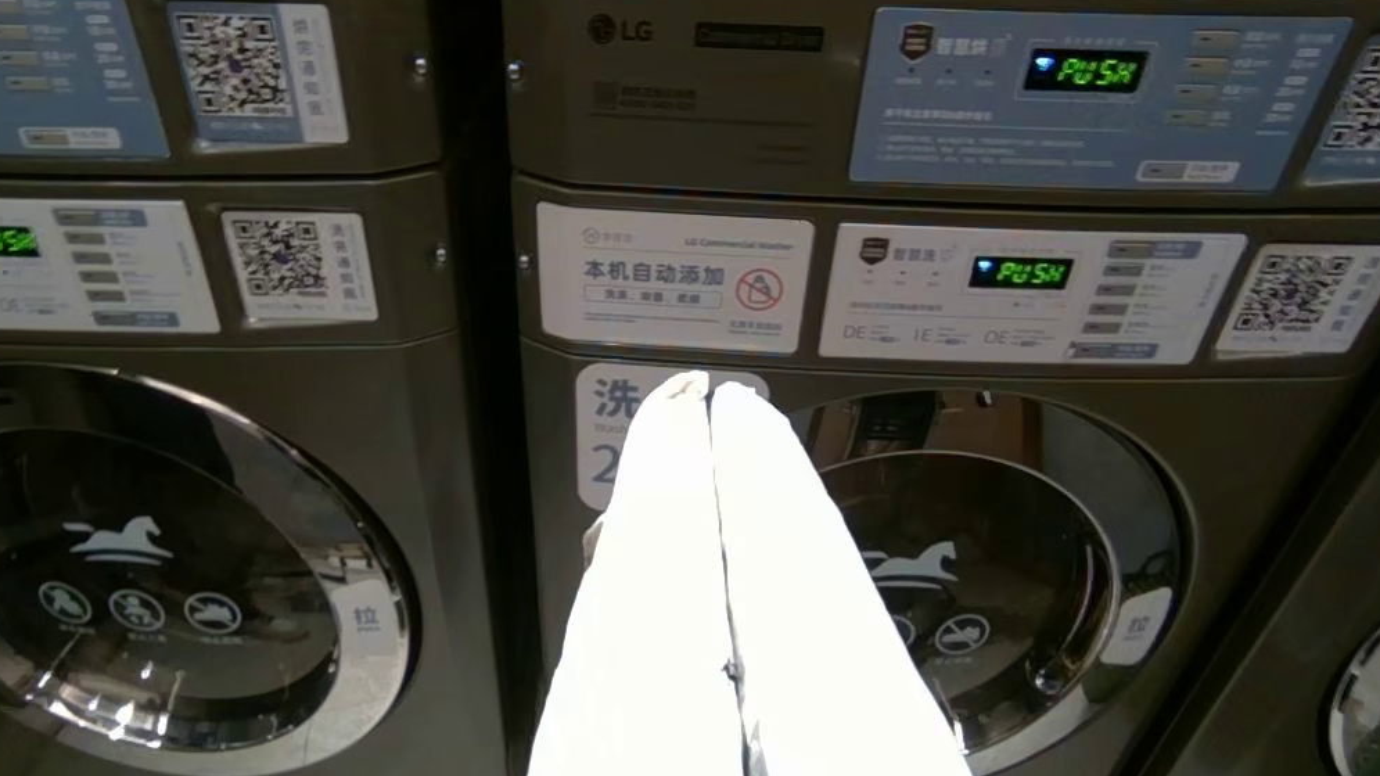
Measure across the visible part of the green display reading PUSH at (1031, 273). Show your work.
Actual size ≈ 7.1 cm
Edges: (972, 271), (1070, 275)
Size in the image = √((1070 - 972)² + (275 - 271)²) = 98 px
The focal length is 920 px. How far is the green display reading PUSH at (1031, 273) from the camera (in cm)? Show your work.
Depth = focal length · actual size / size in the image = 920 · 7.1 / 98 = 66.7 cm
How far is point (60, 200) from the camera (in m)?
0.65
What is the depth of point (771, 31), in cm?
55.6
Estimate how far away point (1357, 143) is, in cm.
58.9
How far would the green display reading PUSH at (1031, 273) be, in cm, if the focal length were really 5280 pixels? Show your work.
Depth = focal length · actual size / size in the image = 5280 · 7.1 / 98 = 382.5 cm
